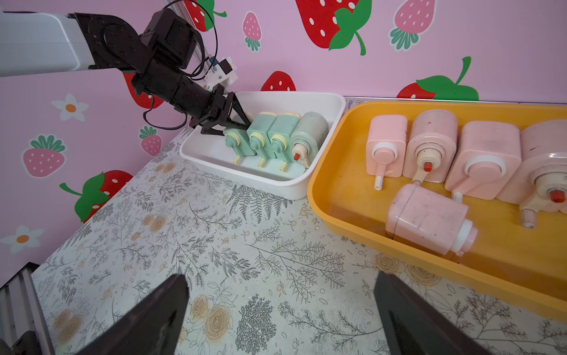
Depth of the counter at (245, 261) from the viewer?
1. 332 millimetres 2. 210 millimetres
1. 332 millimetres
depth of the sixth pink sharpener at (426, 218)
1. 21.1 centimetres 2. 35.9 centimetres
1. 21.1 centimetres
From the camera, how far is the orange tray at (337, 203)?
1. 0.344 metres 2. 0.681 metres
1. 0.344 metres
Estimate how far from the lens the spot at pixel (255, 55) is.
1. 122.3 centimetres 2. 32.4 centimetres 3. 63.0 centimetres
3. 63.0 centimetres
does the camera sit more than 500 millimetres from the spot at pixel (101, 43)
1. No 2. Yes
1. No
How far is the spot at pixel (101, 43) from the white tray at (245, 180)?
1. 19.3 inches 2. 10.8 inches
2. 10.8 inches
